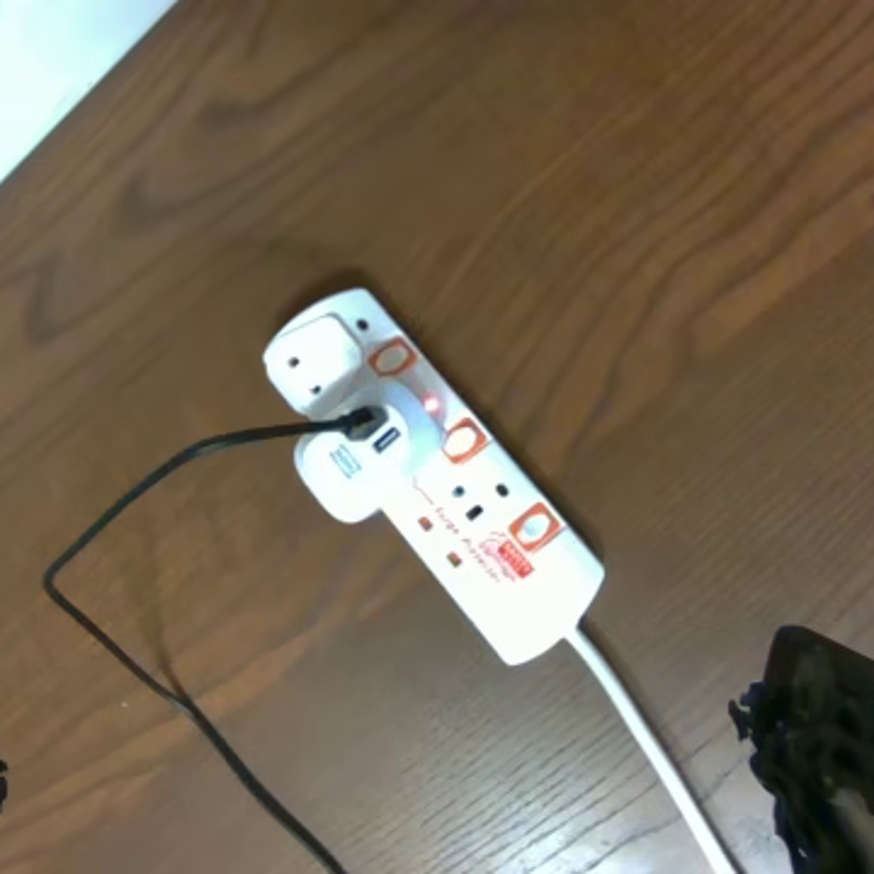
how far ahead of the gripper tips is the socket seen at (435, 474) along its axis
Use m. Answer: 0.276 meters or so.
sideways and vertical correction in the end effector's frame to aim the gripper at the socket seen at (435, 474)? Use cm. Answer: In the gripper's own frame, pointing the fingers straight at the socket seen at (435, 474) calls for a shift of 4.8 centimeters right and 11.0 centimeters down.
